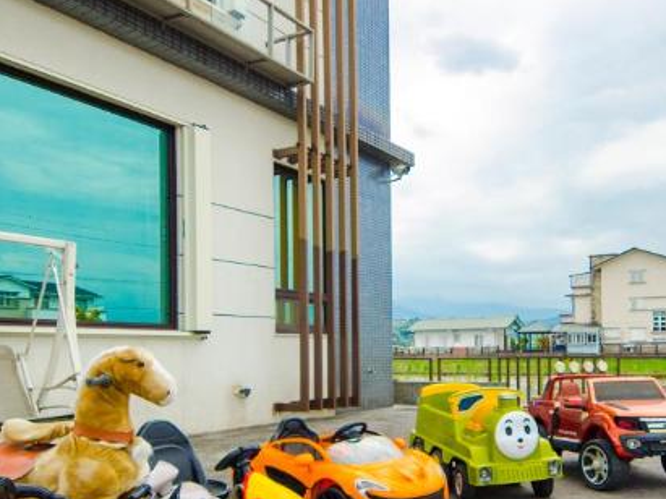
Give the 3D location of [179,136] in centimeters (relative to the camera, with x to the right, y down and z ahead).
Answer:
(-215, -155, 1075)

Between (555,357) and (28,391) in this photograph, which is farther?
(555,357)

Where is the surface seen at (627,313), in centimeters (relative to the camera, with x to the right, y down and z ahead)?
(2106, 458, 4767)

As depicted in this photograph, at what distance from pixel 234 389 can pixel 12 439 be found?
22.9ft

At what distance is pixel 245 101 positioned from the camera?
11855 mm

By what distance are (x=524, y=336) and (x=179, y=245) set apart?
136 feet

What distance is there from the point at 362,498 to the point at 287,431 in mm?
956

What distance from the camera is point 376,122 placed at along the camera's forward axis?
14721 millimetres

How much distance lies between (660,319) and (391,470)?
46.7 meters

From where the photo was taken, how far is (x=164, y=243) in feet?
34.6

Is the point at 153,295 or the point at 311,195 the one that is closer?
the point at 153,295

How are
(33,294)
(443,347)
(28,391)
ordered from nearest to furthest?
(28,391) < (33,294) < (443,347)

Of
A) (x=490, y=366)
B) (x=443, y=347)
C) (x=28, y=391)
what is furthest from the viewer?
(x=443, y=347)

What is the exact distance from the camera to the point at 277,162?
41.5ft

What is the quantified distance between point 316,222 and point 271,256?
102cm

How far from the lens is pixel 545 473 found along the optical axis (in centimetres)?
626

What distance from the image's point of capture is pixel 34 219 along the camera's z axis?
9.02 metres

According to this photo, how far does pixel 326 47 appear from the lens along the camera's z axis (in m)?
13.0

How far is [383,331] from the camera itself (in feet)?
46.7

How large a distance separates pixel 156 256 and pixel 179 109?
2.14 meters

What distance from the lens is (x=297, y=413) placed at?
1174 centimetres

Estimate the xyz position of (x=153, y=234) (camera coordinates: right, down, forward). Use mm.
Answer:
(-2492, -155, 10455)

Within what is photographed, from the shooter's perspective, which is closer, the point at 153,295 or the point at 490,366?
the point at 153,295
